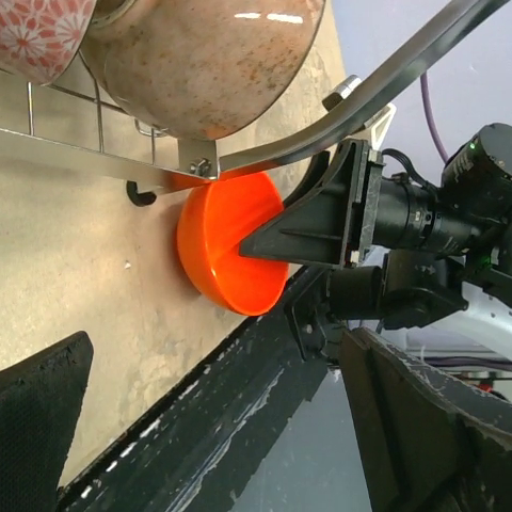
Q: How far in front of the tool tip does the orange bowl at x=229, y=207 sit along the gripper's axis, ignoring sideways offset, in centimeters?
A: It's 18 cm.
